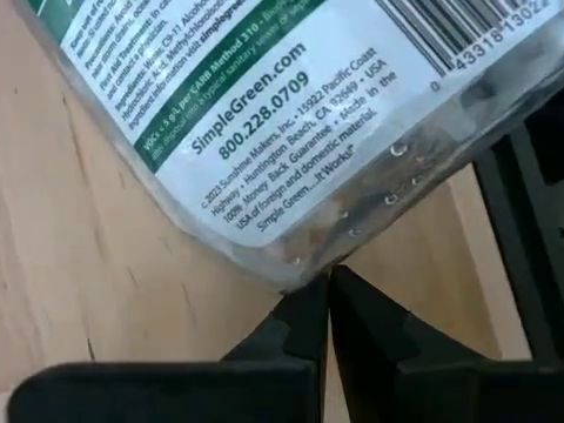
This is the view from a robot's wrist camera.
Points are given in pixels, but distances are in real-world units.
Q: Work out how far the spot at pixel 337,391 is from the spot at pixel 2,126. A rough figure will do.
A: About 14 cm
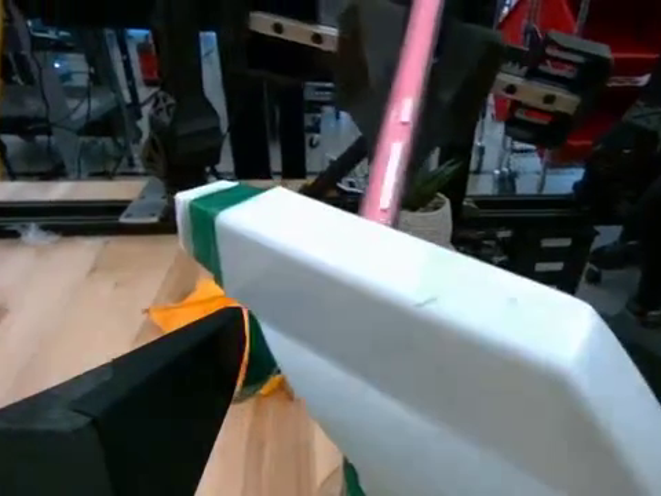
Q: Work out how far the spot at pixel 409,219 is from the spot at pixel 37,175. A rough figure will do.
A: About 290 cm
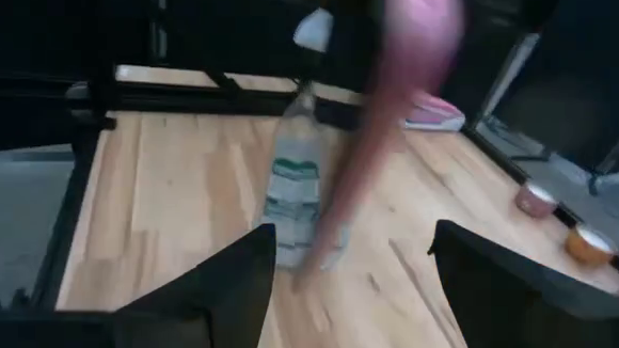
Q: Work out how far the spot at pixel 100,85 is from the spot at pixel 545,88. A rough figure will do.
A: About 296 cm
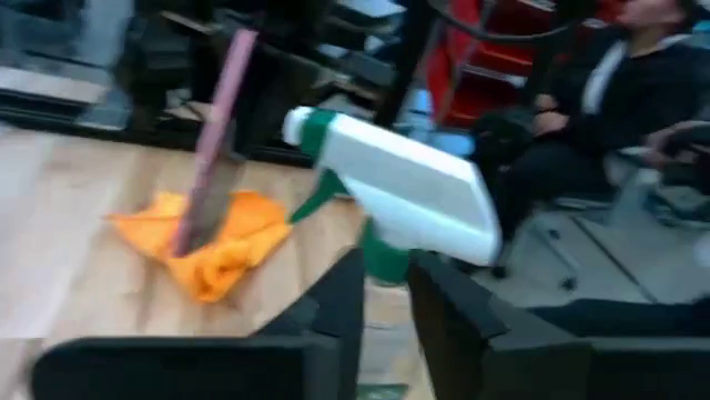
Q: Work out how far the spot at pixel 95,203 is from the spot at pixel 594,118. A rough figure will do.
A: About 139 cm
